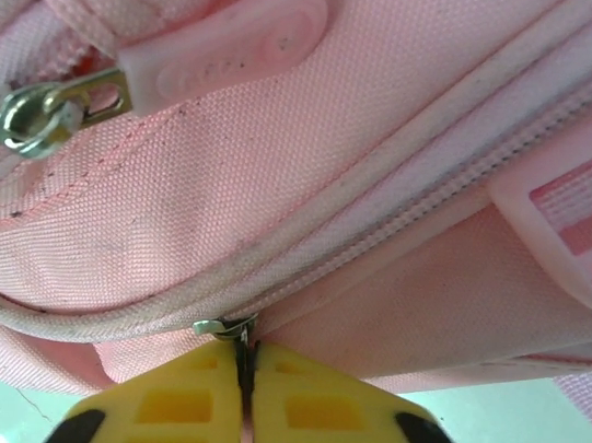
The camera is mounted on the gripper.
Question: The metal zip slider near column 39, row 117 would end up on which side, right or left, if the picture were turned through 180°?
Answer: right

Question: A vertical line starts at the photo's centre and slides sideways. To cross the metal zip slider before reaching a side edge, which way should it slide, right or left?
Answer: left

